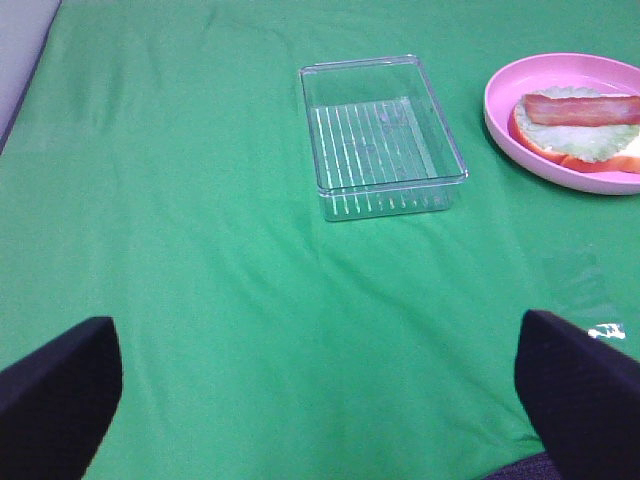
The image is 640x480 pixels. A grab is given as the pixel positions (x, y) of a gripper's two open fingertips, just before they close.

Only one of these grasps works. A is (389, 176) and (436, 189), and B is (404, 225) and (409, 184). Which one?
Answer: B

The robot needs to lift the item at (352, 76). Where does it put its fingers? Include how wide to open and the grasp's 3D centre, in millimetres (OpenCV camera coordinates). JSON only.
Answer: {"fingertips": [[405, 124], [454, 120]], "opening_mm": 52, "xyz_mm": [117, -101, 520]}

